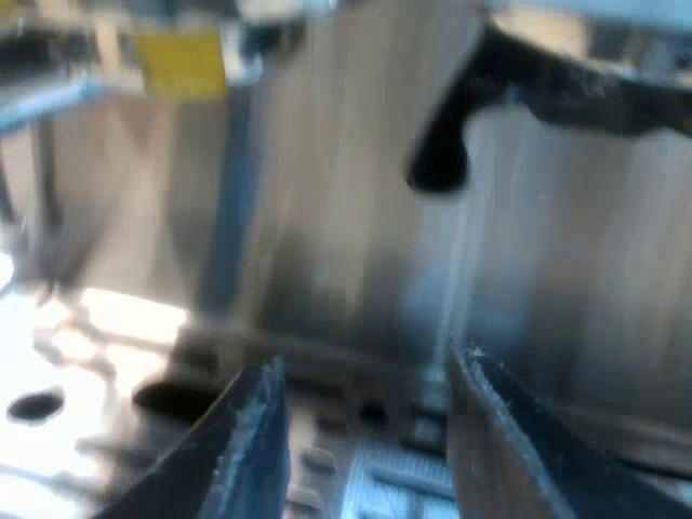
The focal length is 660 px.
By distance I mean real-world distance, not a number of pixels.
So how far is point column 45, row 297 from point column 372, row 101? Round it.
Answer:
about 0.16 meters
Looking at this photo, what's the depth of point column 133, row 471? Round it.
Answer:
about 0.21 meters
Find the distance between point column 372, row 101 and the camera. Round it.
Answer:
about 0.20 meters
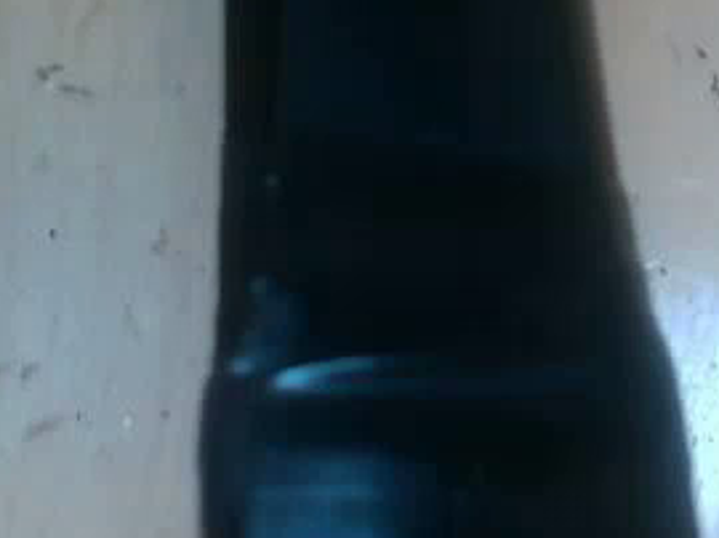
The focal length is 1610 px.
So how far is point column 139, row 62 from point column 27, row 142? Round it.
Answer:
about 0.02 meters
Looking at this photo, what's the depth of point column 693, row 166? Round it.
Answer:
about 0.24 meters
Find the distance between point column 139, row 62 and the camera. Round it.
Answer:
about 0.25 meters
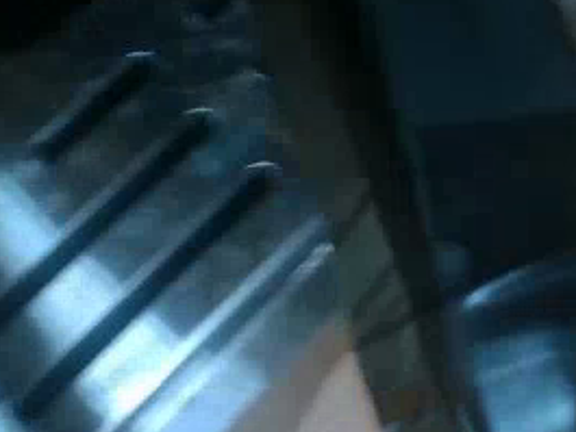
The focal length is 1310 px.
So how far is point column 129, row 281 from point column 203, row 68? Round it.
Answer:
about 0.05 meters
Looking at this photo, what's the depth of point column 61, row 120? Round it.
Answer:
about 0.25 meters
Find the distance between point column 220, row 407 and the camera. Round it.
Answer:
about 0.24 meters
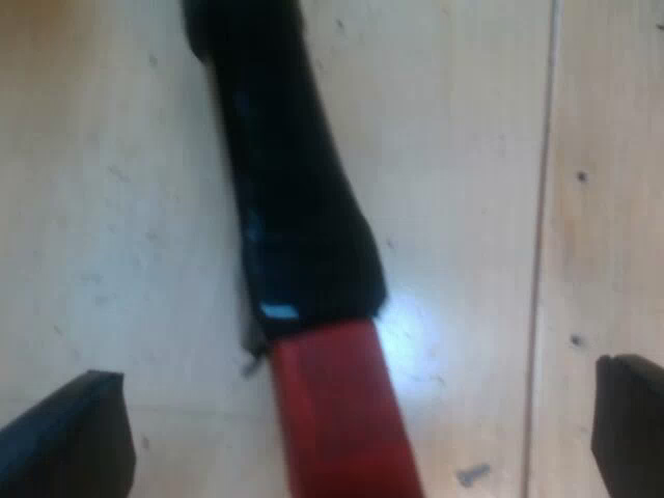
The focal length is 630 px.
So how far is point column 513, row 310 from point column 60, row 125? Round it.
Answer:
about 0.21 meters
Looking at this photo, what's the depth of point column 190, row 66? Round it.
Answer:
about 0.28 meters
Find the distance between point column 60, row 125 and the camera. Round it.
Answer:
about 0.28 meters
